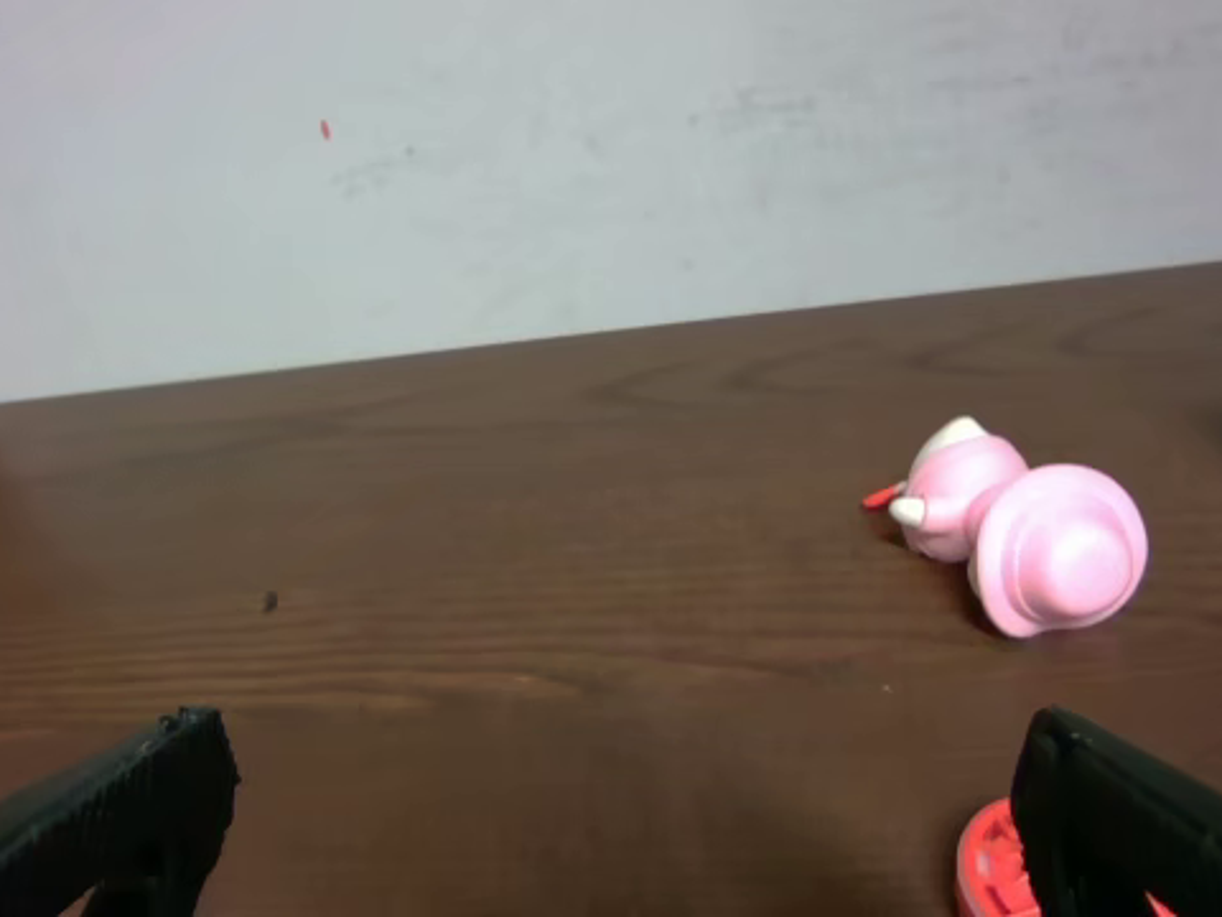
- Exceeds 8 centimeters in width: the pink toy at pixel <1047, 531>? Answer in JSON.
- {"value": false}
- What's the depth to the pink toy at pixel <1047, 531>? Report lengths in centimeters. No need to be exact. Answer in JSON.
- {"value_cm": 29}
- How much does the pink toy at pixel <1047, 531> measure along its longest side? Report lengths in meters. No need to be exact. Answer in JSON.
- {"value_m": 0.10}
